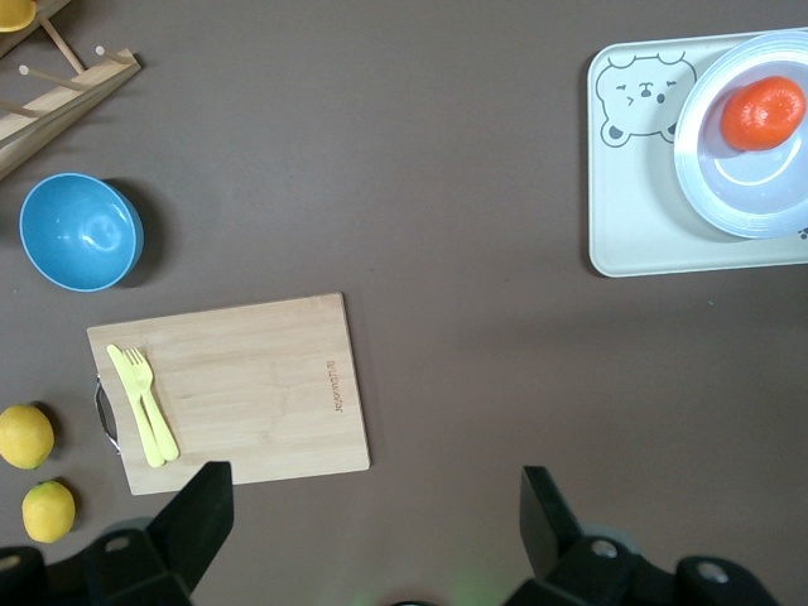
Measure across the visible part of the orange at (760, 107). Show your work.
Real span ≈ 7.1 cm
Edge pixels: (749, 85), (778, 144)
Span in the image = √((778 − 749)² + (144 − 85)²) = 66 px
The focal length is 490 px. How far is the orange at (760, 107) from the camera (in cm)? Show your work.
Distance from the camera = focal length × real span / span in the image = 490 × 7.1 / 66 = 52.7 cm
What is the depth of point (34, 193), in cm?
54.9
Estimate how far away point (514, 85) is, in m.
0.57
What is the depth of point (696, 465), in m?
0.66
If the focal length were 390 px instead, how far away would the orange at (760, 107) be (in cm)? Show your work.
Distance from the camera = focal length × real span / span in the image = 390 × 7.1 / 66 = 42.0 cm
